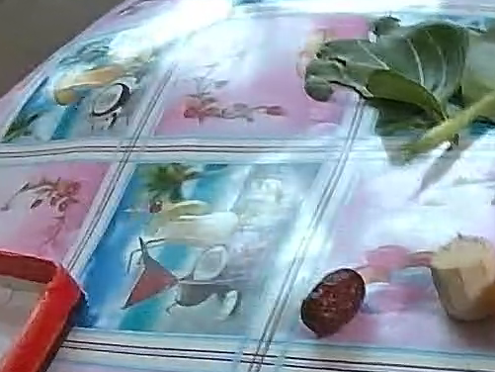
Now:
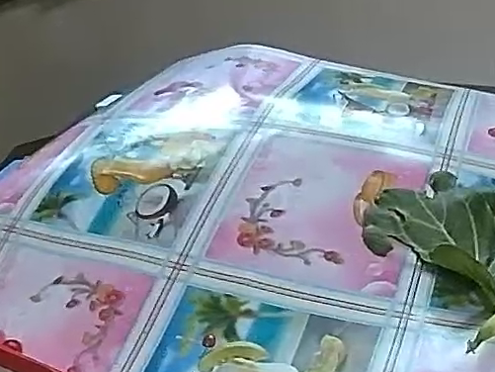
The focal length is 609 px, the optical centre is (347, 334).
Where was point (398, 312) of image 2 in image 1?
[339, 146]
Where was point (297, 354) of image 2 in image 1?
[237, 201]
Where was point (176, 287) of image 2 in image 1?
[127, 167]
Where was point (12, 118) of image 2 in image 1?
hidden
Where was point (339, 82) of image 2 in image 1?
out of view
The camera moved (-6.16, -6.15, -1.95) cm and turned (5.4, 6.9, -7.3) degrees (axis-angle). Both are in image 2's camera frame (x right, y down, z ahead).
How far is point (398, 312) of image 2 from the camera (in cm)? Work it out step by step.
In image 1: (339, 146)
Lens distortion: too large to triangulate
Estimated depth ≈ 34.9 cm
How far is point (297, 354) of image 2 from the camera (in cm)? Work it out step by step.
In image 1: (237, 201)
Lens distortion: small
Corrected for the turn = (237, 201) rotated by (-5.4, -6.9, 7.3) degrees = (177, 240)
Shift in x = 177 − 297 = -120 px
Pixels from centre = 177 − 347 = -170 px
Depth = (focal length × move right − pixels from centre × move ahead) ÷ shift = (609 × (-6.16) − (-170) × (-1.95)) ÷ (-120) = (-3751.44 − 331.5) ÷ (-120) = -4082.94 ÷ (-120) = 34.0 cm
